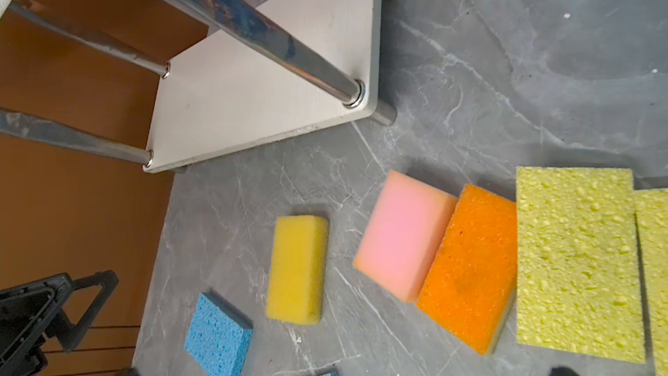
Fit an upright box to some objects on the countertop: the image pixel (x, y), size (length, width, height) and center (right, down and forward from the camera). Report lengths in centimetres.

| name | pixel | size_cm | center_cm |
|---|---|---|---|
| yellow sponge | [296, 274] | [10.7, 6.9, 2.8] | [-3.9, 8.7, 48.9] |

